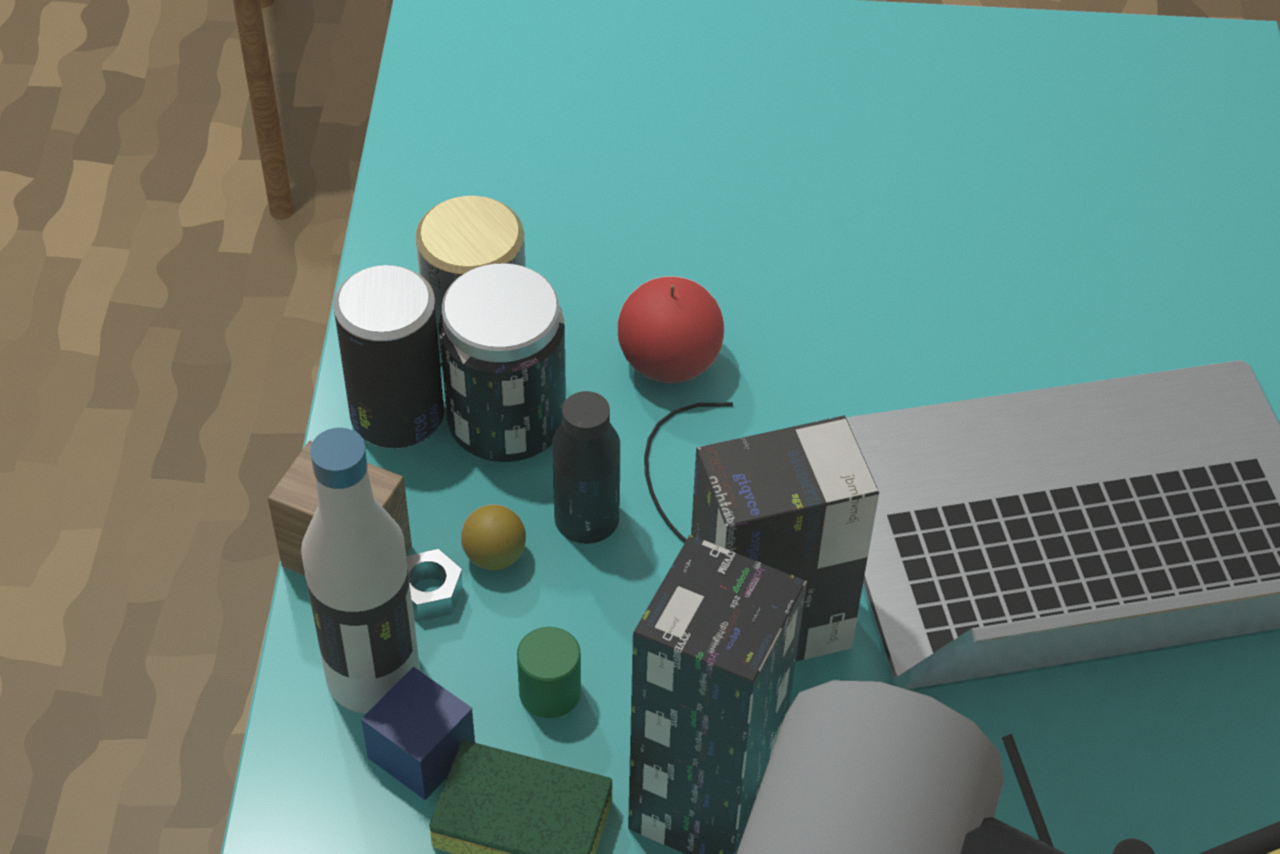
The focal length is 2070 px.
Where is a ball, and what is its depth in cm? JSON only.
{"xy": [493, 537], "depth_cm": 133.9}
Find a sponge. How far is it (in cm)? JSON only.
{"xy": [518, 805], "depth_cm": 123.2}
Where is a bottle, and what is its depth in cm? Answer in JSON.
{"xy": [356, 577], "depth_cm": 118.9}
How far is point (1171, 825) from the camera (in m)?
1.260
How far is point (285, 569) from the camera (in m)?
1.367
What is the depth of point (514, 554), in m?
1.348
